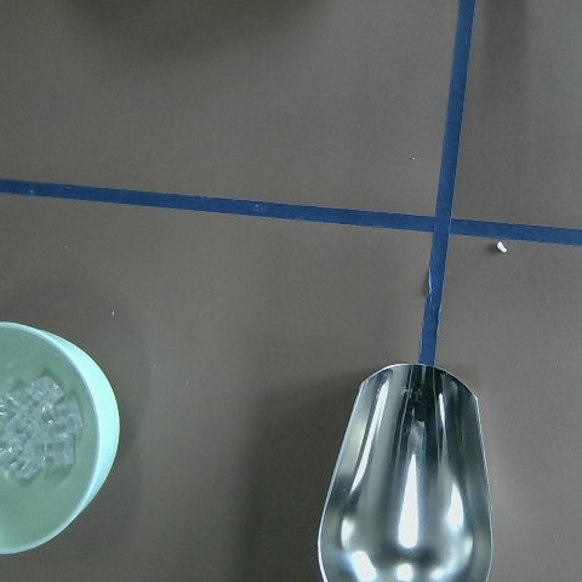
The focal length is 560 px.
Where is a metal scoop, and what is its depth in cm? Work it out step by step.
Position in the image: (406, 518)
Opposite edges: (334, 472), (485, 472)
Span in the image = 485 − 334 = 151 px
Physical span ≈ 9.0 cm
Distance = focal length × physical span ÷ span in the image = 560 × 9.0 ÷ 151 = 33.4 cm
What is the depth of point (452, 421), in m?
0.337
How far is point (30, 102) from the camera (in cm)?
39.8
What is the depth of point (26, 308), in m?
0.393
